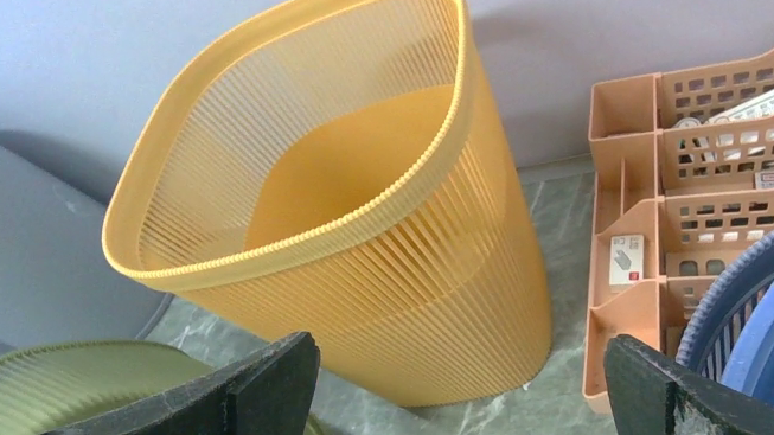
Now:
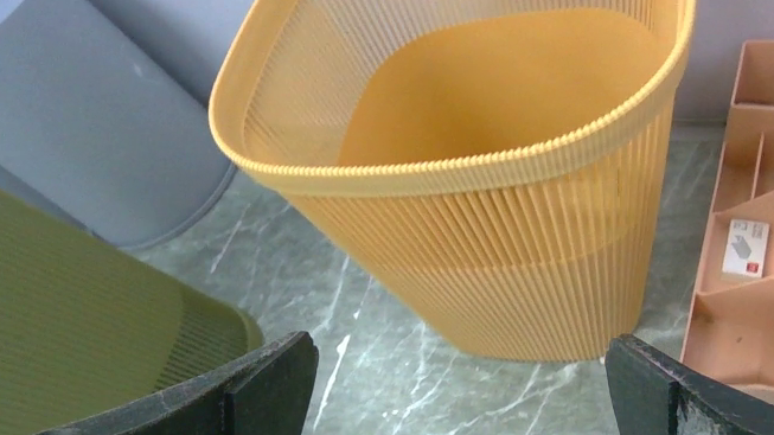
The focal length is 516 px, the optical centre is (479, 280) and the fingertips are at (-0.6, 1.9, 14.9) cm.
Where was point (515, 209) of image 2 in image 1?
[391, 255]
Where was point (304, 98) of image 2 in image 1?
[201, 209]
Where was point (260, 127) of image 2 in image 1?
[158, 241]
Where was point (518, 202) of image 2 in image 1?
[392, 248]
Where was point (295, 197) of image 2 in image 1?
[191, 292]
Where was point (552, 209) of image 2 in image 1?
[422, 249]
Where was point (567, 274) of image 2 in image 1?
[455, 308]
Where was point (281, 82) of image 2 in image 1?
[174, 198]
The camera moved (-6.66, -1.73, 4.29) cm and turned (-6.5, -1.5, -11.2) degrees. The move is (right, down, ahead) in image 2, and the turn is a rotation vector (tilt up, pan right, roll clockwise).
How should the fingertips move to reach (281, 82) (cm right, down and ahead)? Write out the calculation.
Match in image 1: (174, 198)
Lens distortion: small
Corrected for the turn = (174, 198) rotated by (6.5, 1.5, 11.2) degrees = (210, 81)
Parallax in x = 210 - 281 = -71 px
Pixels from centre = 210 - 479 = -269 px
Depth = (focal length * move right - pixels from centre * move ahead) / parallax = (516 * (-6.66) - (-269) * 4.29) / (-71) = (-3436.56 - (-1154.01)) / (-71) = -2282.55 / (-71) = 32.1 cm
Right of the camera = (x - centre x) * depth / focal length = (281 - 479) * 32.1 / 516 = -12.3 cm
Down from the camera = (y - centre y) * depth / focal length = (82 - 280) * 32.1 / 516 = -12.3 cm
Offset = (right, down, depth) - fingertips = (-12.3, -12.3, 32.1) - (-0.6, 1.9, 14.9) = (-11.7, -14.2, 17.2) cm
Between the fingers? no
